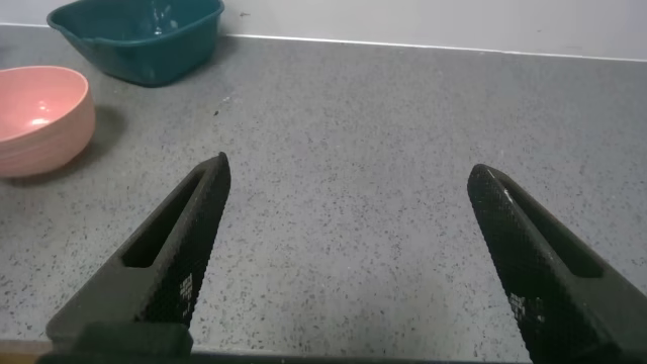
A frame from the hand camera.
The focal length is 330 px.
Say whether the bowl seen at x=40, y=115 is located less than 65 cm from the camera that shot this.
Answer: Yes.
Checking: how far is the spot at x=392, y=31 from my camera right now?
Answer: Roughly 59.5 cm.
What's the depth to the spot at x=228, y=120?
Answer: Roughly 43.2 cm.
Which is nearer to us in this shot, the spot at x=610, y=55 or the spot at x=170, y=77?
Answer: The spot at x=170, y=77.
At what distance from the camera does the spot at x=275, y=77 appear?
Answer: Roughly 51.8 cm.
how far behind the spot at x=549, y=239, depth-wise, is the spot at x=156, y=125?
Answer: Roughly 33.4 cm.
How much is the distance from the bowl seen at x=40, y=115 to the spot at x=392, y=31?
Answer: Roughly 54.4 cm.
